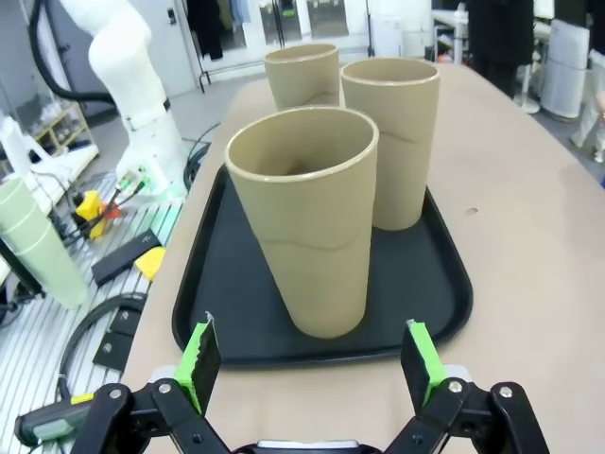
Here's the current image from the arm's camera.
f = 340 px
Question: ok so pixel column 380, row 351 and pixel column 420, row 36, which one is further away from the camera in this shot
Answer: Pixel column 420, row 36 is the more distant one.

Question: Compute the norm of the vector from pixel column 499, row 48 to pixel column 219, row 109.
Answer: It's about 2468 millimetres.

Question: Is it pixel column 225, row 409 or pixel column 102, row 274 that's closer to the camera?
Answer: Going with pixel column 225, row 409.

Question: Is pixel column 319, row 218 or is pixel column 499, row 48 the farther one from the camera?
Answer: Looks like pixel column 499, row 48.

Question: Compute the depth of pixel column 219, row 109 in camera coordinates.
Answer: 3065 millimetres or so.

